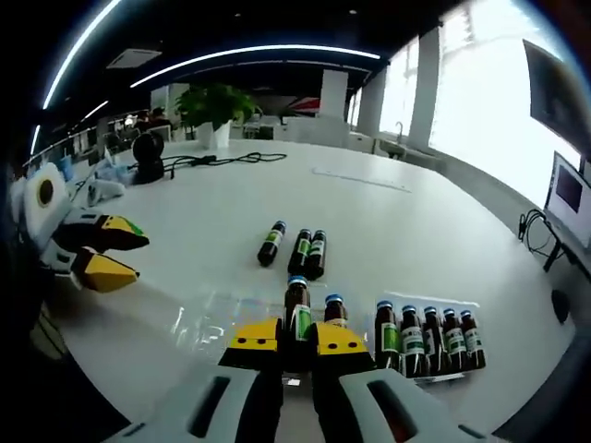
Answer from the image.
For this image, determine the depth of the point at 332,223. [millimeters] Roughly is fine.
292 millimetres.
For this image, determine the depth of the point at 171,202. [millimeters] Roughly is fine.
303 millimetres.
For this image, determine the depth of the point at 405,128. [millimeters] Roughly is fine.
2333 millimetres.
For this image, determine the depth of the point at 402,189. [millimeters] Roughly is fine.
499 millimetres.
For this image, determine the depth of the point at 221,243. [millimeters] Roughly is fine.
224 millimetres.
